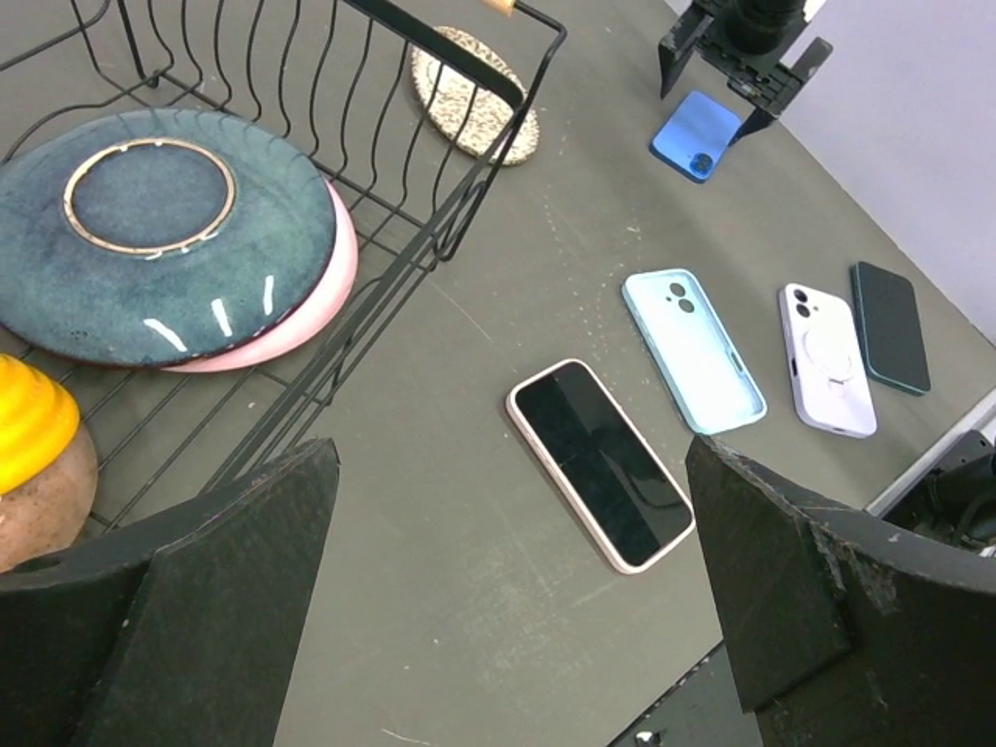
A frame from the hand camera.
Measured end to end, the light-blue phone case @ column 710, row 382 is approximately 6.1 inches.
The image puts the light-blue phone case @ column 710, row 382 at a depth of 19.8 inches.
